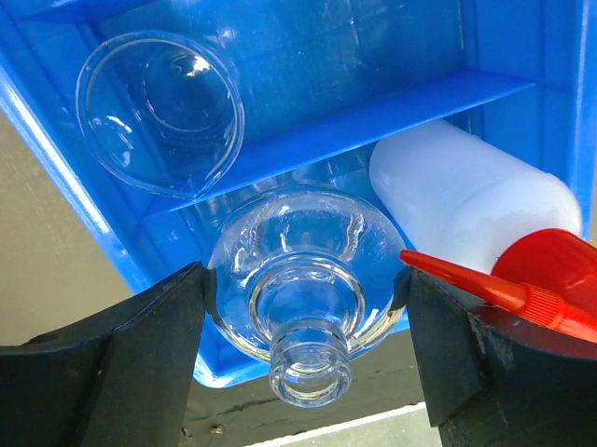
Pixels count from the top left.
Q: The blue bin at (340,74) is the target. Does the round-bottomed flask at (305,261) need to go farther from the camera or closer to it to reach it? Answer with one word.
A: farther
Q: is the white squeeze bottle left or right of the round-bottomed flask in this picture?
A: right
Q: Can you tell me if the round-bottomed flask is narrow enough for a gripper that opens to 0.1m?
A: yes
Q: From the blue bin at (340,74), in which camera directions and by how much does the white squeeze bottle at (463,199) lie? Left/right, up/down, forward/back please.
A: 0.040m to the right; 0.072m down; 0.059m back
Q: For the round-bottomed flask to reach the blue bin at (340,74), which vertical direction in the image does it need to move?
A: up
